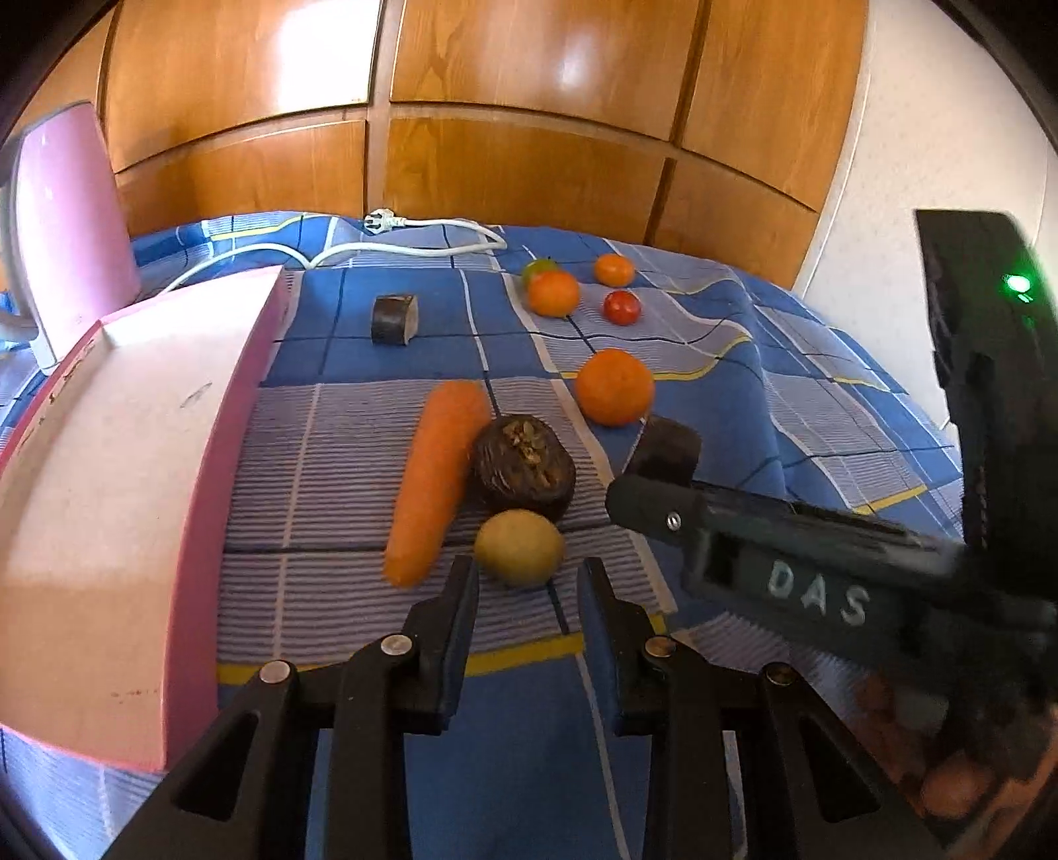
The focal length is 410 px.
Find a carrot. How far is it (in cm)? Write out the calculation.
Pixel: (457, 410)
Edges: (404, 472), (463, 494)
Apparent span = sqrt((463 - 404)^2 + (494 - 472)^2) = 63 px
Real span ≈ 2.2 cm
Depth = focal length * real span / apparent span = 410 * 2.2 / 63 = 14.3 cm
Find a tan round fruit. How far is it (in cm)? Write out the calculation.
Pixel: (520, 548)
Edges: (483, 525), (556, 569)
Apparent span = sqrt((556 - 483)^2 + (569 - 525)^2) = 85 px
Real span ≈ 2.8 cm
Depth = focal length * real span / apparent span = 410 * 2.8 / 85 = 13.5 cm
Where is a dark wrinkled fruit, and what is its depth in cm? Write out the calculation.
Pixel: (520, 464)
Edges: (471, 456), (575, 473)
Apparent span = sqrt((575 - 471)^2 + (473 - 456)^2) = 105 px
Real span ≈ 3.9 cm
Depth = focal length * real span / apparent span = 410 * 3.9 / 105 = 15.2 cm
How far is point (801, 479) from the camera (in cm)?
19.8
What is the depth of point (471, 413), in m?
0.16
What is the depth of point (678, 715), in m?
0.06
